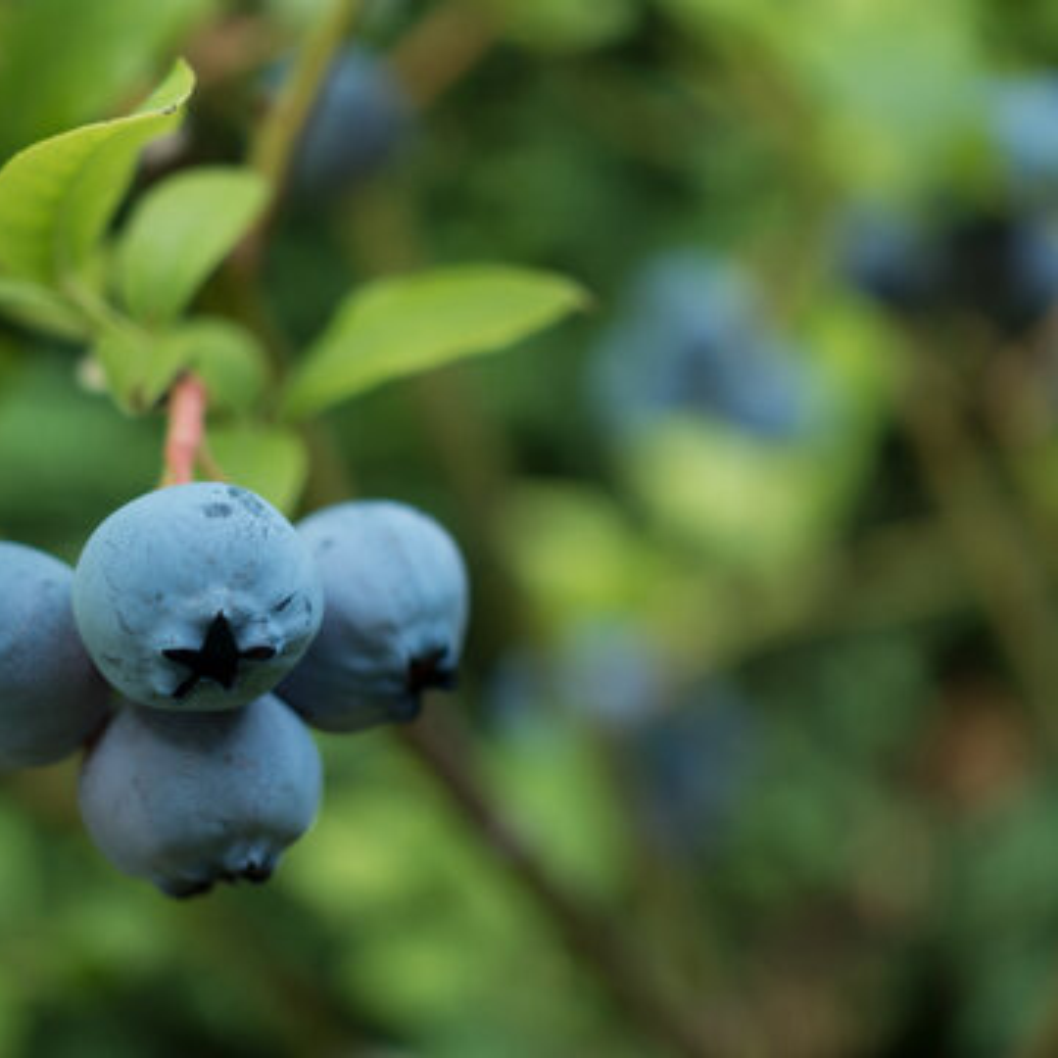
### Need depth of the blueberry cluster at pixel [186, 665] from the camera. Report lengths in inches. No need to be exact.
5 inches

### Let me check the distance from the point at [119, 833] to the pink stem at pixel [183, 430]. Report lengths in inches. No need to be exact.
1 inch

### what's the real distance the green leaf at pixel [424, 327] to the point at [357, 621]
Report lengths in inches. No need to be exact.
1 inch

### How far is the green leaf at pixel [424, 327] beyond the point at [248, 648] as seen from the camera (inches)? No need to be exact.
1 inch

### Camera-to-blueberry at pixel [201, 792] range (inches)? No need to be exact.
6 inches

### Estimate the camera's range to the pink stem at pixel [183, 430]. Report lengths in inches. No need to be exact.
6 inches

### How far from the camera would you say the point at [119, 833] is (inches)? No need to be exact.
6 inches

